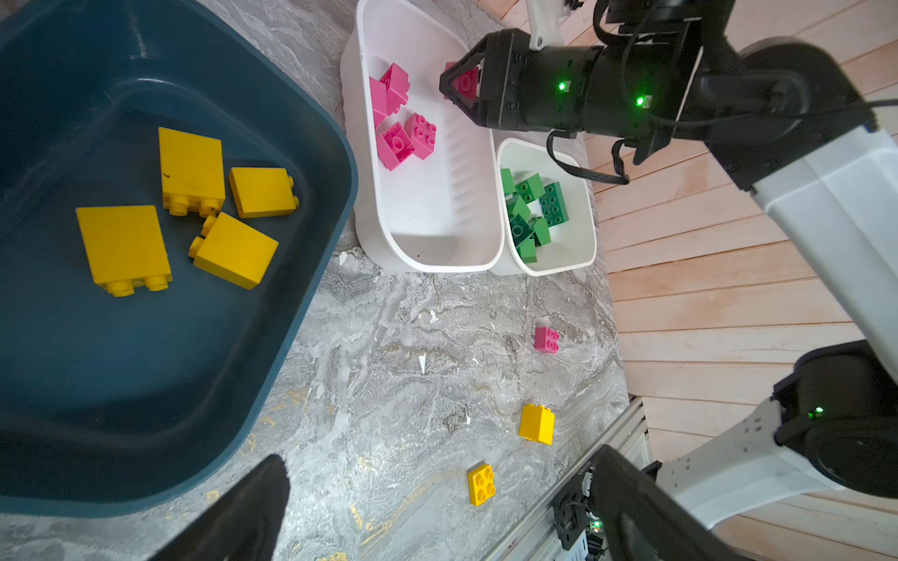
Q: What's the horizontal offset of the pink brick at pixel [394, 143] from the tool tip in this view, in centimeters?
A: 4.2 centimeters to the left.
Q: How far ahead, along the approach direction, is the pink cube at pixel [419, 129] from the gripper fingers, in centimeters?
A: 31.7 centimeters.
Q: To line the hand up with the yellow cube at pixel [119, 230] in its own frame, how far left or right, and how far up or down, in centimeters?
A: 17.5 centimeters to the left, then 3.7 centimeters up.
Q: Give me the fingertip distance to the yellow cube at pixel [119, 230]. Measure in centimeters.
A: 21.0 centimeters.
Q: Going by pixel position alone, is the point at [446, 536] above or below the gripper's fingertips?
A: Below.
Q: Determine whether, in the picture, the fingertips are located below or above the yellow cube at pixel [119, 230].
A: Below.
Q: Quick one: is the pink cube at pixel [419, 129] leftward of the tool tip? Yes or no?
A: Yes.
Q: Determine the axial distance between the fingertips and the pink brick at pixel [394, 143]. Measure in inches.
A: 11.6 inches.
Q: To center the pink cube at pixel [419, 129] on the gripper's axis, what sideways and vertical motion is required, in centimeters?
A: 1.7 centimeters to the left, then 8.0 centimeters up.
